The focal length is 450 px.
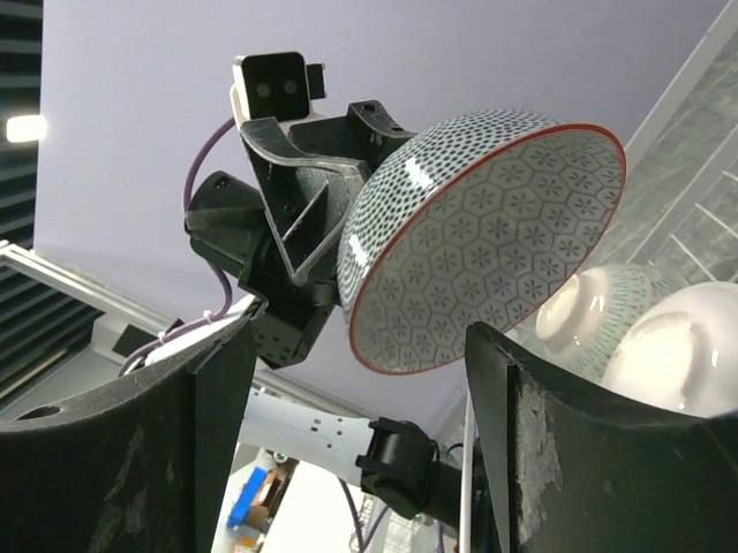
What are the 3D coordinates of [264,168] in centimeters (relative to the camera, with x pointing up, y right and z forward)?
(5.8, -6.3, 25.1)

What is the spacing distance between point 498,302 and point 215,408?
13.7 cm

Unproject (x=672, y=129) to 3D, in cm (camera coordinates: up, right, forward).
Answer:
(16.2, 33.3, 50.6)

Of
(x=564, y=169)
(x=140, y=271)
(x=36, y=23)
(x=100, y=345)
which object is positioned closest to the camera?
(x=564, y=169)

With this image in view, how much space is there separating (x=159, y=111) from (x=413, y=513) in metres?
0.678

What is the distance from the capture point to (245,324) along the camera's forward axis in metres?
0.140

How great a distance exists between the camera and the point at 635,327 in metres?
0.243

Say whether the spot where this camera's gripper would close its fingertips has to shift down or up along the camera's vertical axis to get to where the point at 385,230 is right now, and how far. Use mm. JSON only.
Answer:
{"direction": "up", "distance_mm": 29}

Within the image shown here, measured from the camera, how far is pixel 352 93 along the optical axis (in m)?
0.627

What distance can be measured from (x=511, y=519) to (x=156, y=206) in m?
0.828

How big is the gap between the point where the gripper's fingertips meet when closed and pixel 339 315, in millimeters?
659

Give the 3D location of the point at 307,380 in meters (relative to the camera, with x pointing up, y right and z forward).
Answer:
(-0.213, -0.139, 0.899)

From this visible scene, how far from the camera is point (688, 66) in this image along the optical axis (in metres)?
0.299

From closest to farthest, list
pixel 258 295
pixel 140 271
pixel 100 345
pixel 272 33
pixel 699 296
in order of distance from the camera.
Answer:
pixel 699 296 < pixel 258 295 < pixel 272 33 < pixel 140 271 < pixel 100 345

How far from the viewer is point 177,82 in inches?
26.66

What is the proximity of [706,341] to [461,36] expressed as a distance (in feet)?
1.637

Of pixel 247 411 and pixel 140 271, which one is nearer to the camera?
pixel 247 411

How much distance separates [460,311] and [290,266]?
0.090 metres

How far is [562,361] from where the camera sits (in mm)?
310

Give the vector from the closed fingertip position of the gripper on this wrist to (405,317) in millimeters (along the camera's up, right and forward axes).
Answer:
(-2, 15, 46)

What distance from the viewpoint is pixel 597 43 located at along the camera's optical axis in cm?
53.6

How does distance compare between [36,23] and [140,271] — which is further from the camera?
[36,23]

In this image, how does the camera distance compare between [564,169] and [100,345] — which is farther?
[100,345]

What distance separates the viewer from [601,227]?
0.180 meters

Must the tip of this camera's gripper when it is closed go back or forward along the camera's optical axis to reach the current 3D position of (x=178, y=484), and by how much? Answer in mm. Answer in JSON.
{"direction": "back", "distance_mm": 57}

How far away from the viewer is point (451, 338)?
0.662 ft

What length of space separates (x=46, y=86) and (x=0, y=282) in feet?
9.274
